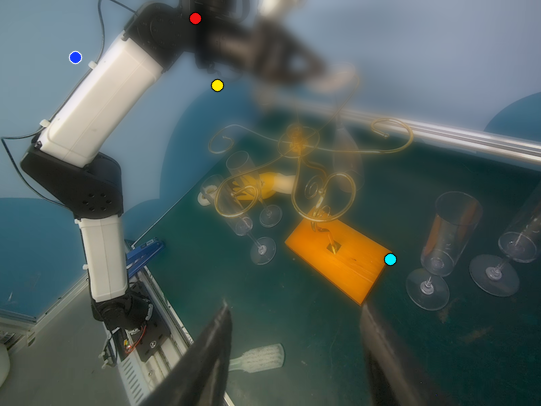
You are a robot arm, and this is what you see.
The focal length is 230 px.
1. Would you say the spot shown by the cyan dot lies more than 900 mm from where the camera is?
No.
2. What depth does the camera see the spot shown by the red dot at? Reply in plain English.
Along the camera's viewing axis, the spot shown by the red dot is 329 mm out.
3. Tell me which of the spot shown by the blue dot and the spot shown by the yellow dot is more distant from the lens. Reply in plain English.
In terms of distance to the camera, between the spot shown by the blue dot and the spot shown by the yellow dot the larger belongs to the spot shown by the yellow dot.
